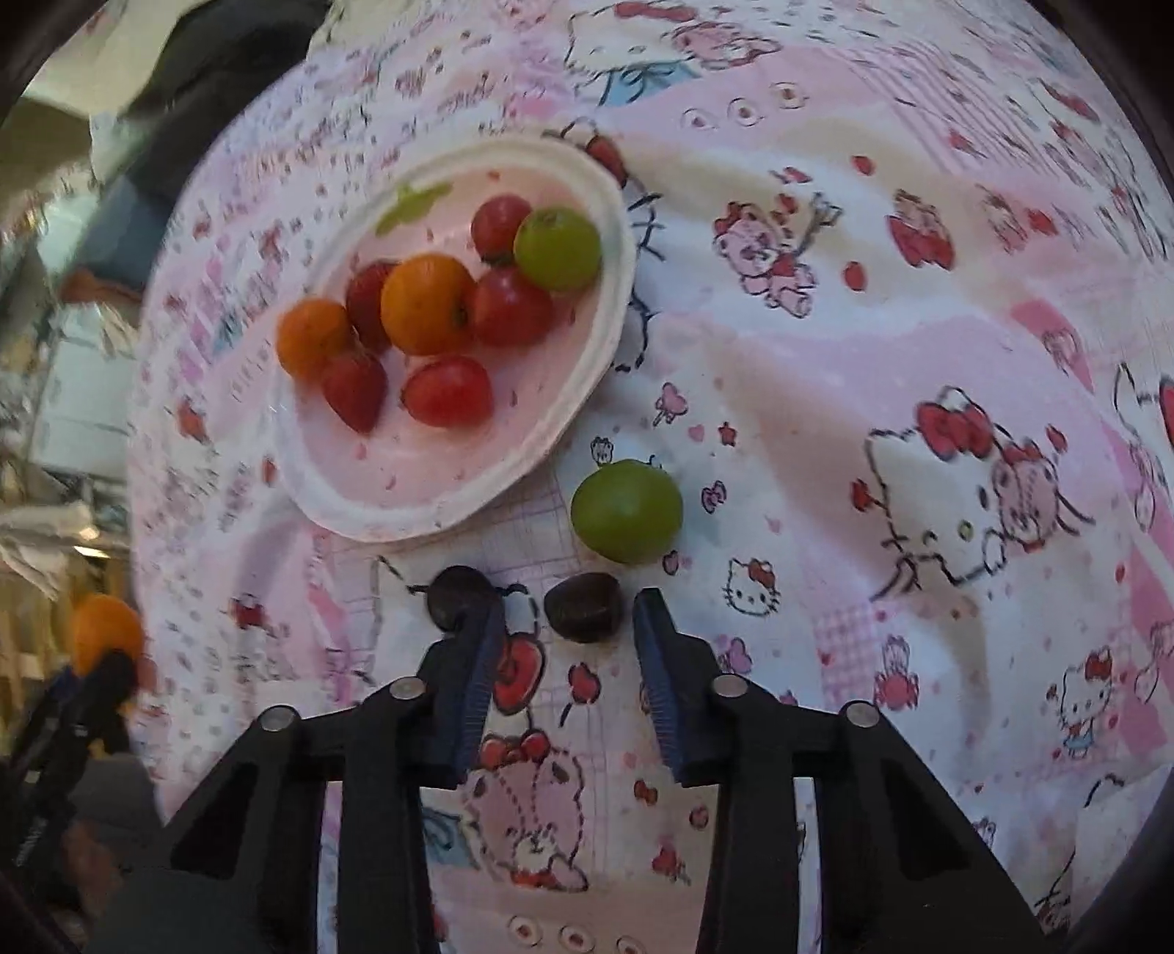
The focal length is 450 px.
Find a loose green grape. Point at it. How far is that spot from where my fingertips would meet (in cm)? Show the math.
Where the fingertips would meet: at (572, 612), depth ≈ 12.9 cm
Loose green grape: at (626, 510), depth ≈ 12.5 cm
Ahead = object depth − fingertip depth = 12.5 − 12.9 = -0.4 cm
Right of the fingertips ≈ 1.5 cm
Down from the fingertips ≈ -3.0 cm
Straight-line distance = √(ahead² + right² + down²) = √((-0.4)² + 1.5² + (-3.0)²) = 3.4 cm
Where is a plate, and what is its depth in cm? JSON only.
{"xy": [367, 506], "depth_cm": 17.3}
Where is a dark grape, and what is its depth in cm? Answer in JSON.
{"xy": [585, 607], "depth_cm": 13.1}
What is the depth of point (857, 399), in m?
0.104
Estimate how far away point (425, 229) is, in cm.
20.7
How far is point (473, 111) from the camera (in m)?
0.195
